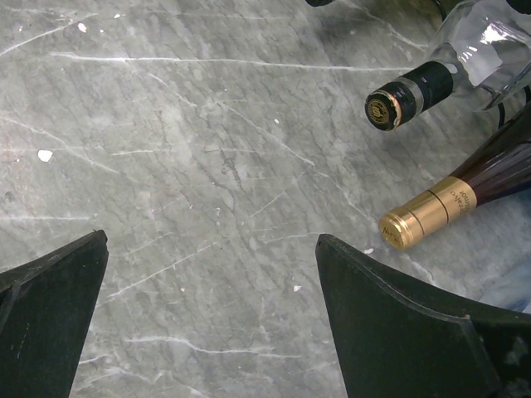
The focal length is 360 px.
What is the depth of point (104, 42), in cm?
28.5
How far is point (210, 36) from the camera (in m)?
0.30
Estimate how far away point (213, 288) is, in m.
0.27
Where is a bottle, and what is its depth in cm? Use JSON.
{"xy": [499, 43], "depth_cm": 23.7}
